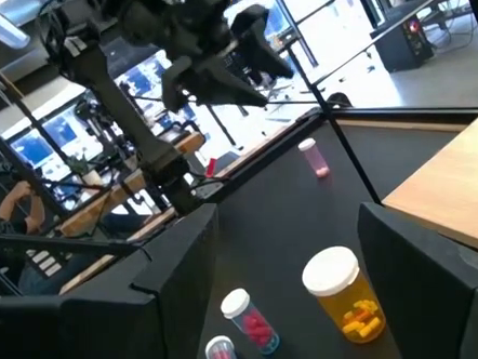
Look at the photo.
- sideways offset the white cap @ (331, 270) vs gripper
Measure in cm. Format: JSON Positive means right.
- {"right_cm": 4.0}
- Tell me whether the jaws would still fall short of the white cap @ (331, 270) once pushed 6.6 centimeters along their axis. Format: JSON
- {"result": true}
